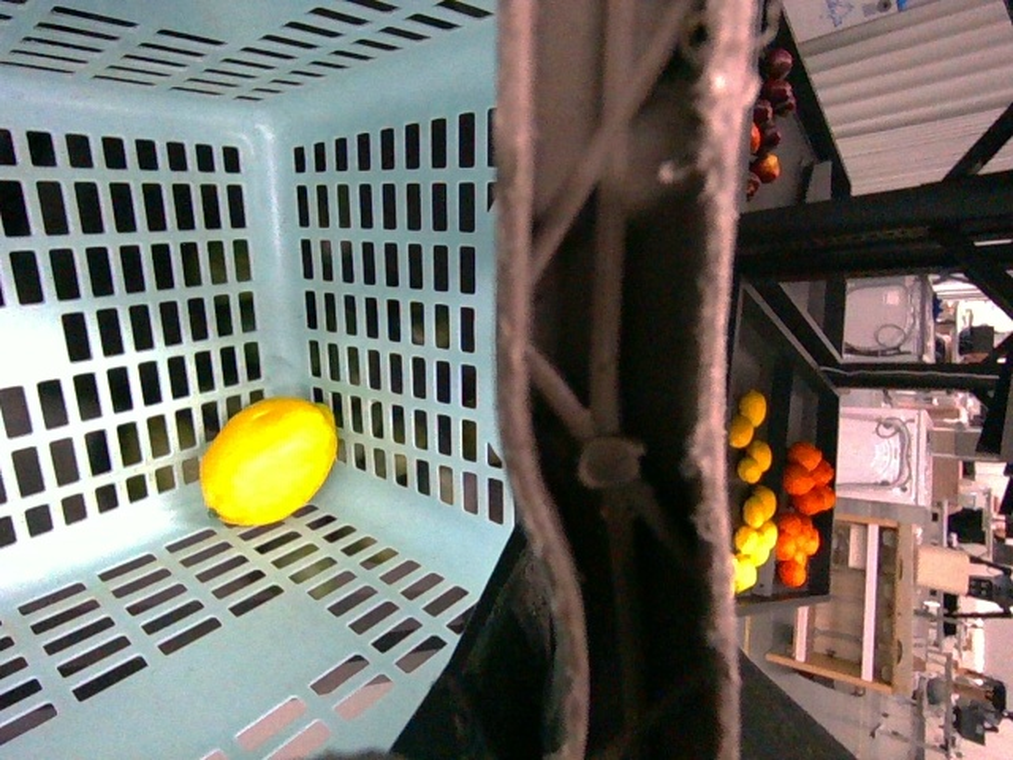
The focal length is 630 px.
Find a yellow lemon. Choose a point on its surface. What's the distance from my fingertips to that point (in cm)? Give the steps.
Where the fingertips would meet: pixel (561, 521), depth ~ 10.2 cm
Yellow lemon: pixel (269, 459), depth ~ 30.8 cm
Ahead = object depth - fingertip depth = 30.8 - 10.2 = 20.6 cm
Right of the fingertips ~ -12.4 cm
Down from the fingertips ~ 1.4 cm
Distance = sqrt(ahead**2 + right**2 + down**2) = sqrt(20.6**2 + (-12.4)**2 + 1.4**2) = 24.1 cm
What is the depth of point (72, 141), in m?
0.247
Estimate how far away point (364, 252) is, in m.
0.295
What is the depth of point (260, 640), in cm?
25.2
